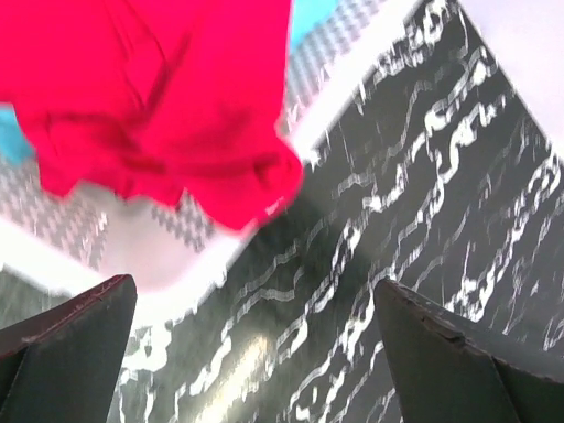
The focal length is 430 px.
Relative to the camera, pixel 194,115 sits at a depth of 21.7 cm.
Of the red shirt at 150,73 and the basket at 347,84, the more remote from the camera is the basket.
Looking through the camera, pixel 495,151 is about 46.6 cm away.
